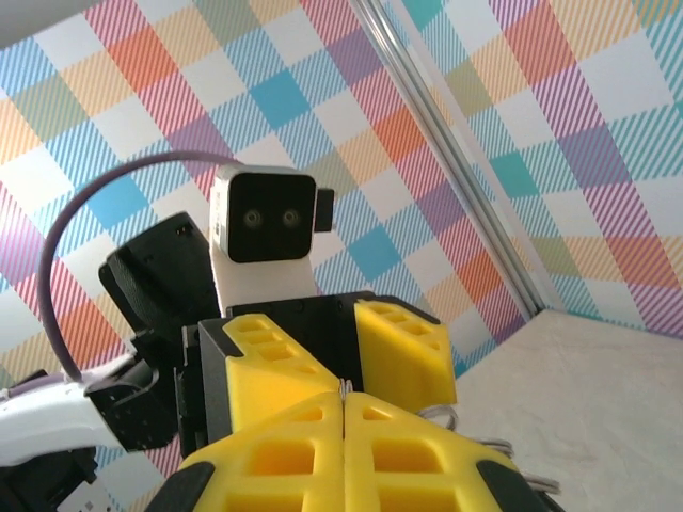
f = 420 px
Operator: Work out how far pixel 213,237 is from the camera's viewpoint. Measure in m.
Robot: Approx. 0.199 m.
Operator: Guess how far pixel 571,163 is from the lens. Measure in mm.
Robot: Approx. 633 mm.
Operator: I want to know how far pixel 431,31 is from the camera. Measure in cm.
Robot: Approx. 73.3 cm.
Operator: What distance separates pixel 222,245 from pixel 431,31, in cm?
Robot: Approx. 70.3 cm.
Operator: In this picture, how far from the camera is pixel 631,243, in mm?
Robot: Approx. 618 mm.
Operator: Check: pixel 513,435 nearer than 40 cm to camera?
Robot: No.
